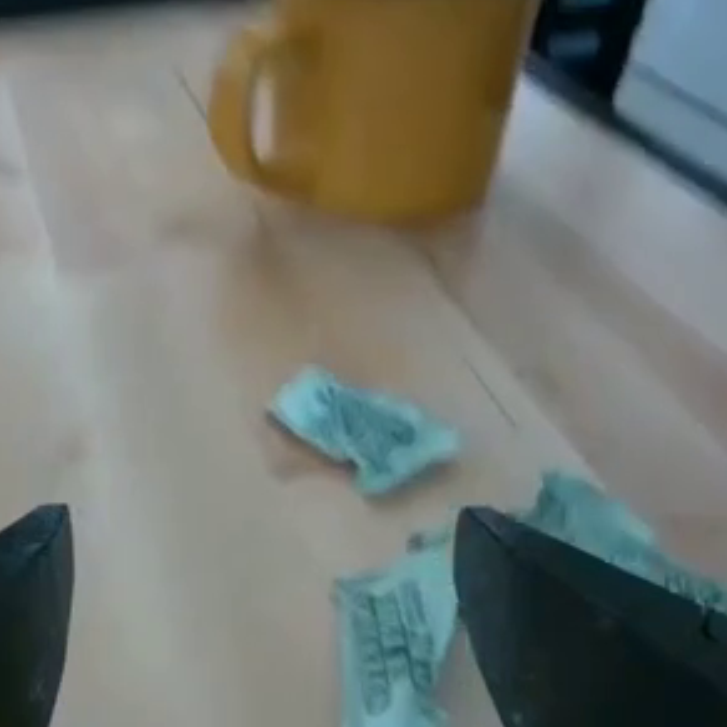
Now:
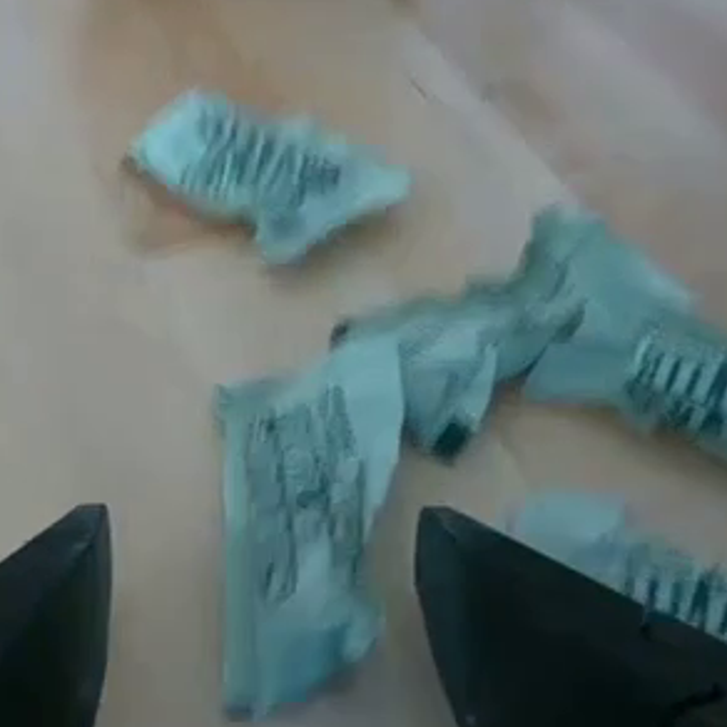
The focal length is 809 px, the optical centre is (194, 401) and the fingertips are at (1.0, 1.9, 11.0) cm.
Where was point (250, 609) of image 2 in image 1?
[359, 718]
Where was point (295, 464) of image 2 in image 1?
[387, 628]
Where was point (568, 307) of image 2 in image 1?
[566, 534]
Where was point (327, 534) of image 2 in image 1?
[409, 673]
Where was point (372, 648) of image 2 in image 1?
out of view
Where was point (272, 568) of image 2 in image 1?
[373, 693]
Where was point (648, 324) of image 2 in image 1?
[619, 551]
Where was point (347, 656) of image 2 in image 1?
out of view
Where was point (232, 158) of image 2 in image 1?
[341, 416]
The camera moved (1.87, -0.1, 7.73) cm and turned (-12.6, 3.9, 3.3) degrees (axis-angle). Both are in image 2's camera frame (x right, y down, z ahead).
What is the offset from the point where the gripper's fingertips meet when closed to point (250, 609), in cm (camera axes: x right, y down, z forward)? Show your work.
Same point in image 1: (359, 718)
Lens distortion: small
Without the rotation = (359, 718) rotated by (12.6, -3.9, -3.3) degrees = (306, 516)
Disparity in y = 516 - 609 = -93 px
Pixels from centre = 516 - 401 = 115 px
Depth = (focal length × move down - pixels from centre × move ahead) / disparity = (809 × (-0.1) - 115 × 7.73) / (-93) = (-80.9 - 888.95) / (-93) = -969.85 / (-93) = 10.4 cm
Right of the camera = (x - centre x) × depth / focal length = (250 - 194) × 10.4 / 809 = 0.7 cm
Down from the camera = (y - centre y) × depth / focal length = (609 - 401) × 10.4 / 809 = 2.7 cm
From the fingertips = (right, down, depth) - fingertips = (0.7, 2.7, 10.4) - (1.0, 1.9, 11.0) = (-0.3, 0.8, -0.6) cm
If I closed now, would that point be between the fingertips? yes
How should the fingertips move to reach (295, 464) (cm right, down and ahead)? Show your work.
Same point in image 1: (387, 628)
Lens distortion: small, but the parallax is too slight for a reliable depth
Depth by eye ≈ 12.0 cm
Right of the camera = (x - centre x) × depth / focal length = (295 - 194) × 12.0 / 809 = 1.5 cm
Down from the camera = (y - centre y) × depth / focal length = (464 - 401) × 12.0 / 809 = 0.9 cm
From the fingertips = (right, down, depth) - fingertips = (1.5, 0.9, 12.0) - (1.0, 1.9, 11.0) = (0.5, -1.0, 1.0) cm
If I closed now, would that point be between the fingertips? maybe
